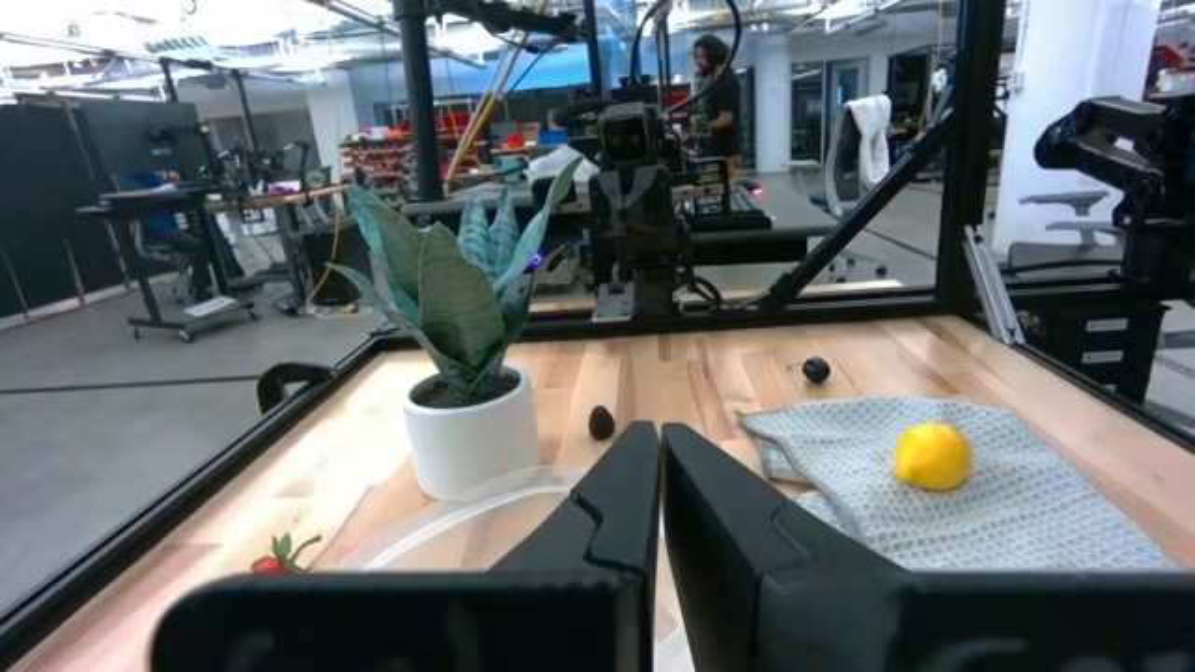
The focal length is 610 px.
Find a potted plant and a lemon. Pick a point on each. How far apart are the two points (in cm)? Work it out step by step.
Potted plant: pixel (458, 280), depth ≈ 37.9 cm
Lemon: pixel (930, 447), depth ≈ 37.2 cm
Gap across the image ≈ 31.1 cm
Depth gap = 37.9 − 37.2 = 0.7 cm
Distance = √(gap across the image² + depth gap²) = √(31.1² + 0.7²) = 31.1 cm
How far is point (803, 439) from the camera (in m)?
0.454
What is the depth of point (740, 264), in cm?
97.4
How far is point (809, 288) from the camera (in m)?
0.786
